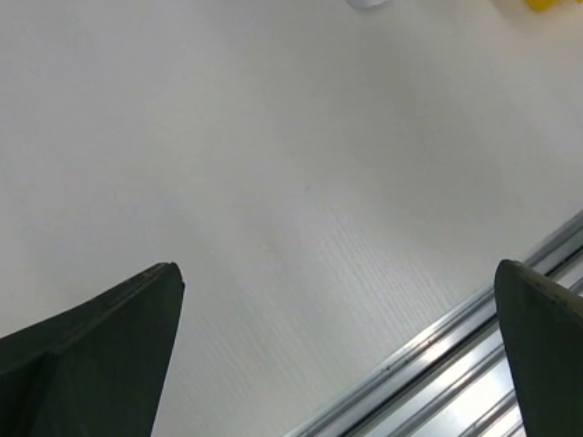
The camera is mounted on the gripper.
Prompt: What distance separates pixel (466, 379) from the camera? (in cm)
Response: 37 centimetres.

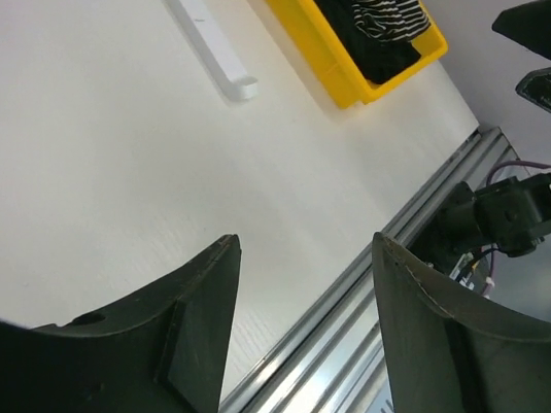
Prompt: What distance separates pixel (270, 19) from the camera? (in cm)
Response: 51 centimetres.

